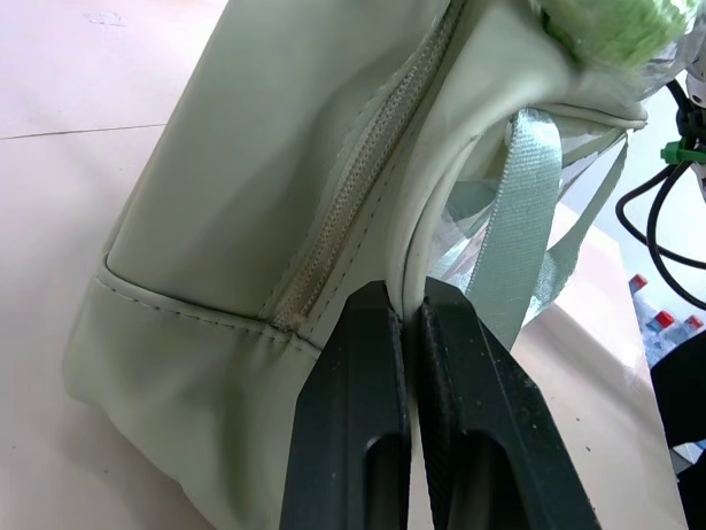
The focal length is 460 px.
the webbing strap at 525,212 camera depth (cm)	11
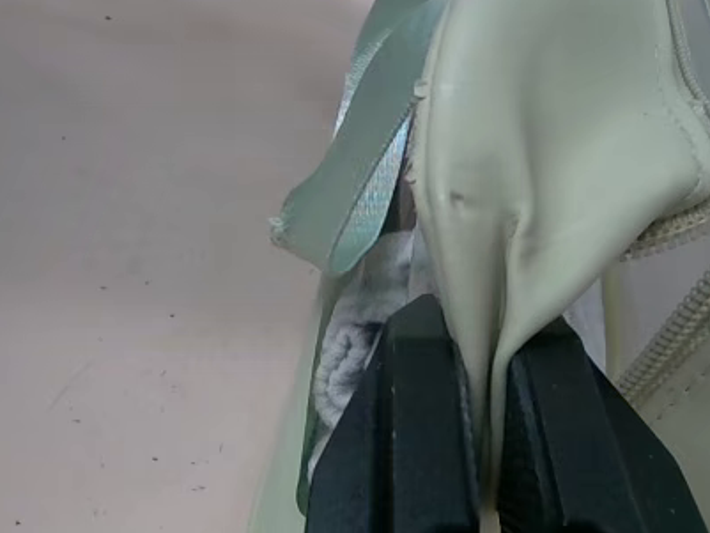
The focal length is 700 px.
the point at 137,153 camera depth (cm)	25
